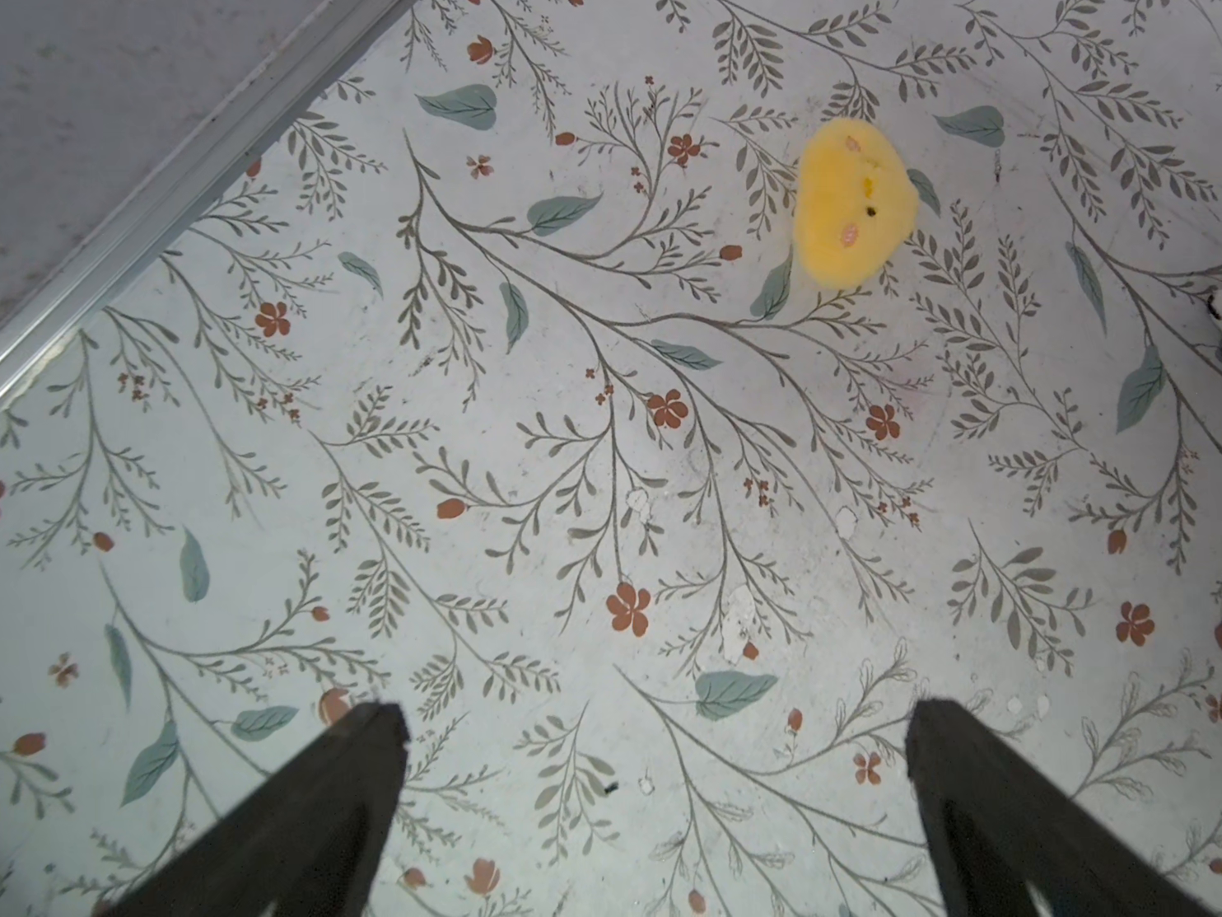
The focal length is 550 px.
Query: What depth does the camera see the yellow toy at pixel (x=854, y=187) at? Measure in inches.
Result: 8.2in.
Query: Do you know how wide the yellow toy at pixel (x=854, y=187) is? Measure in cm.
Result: 4.7cm.
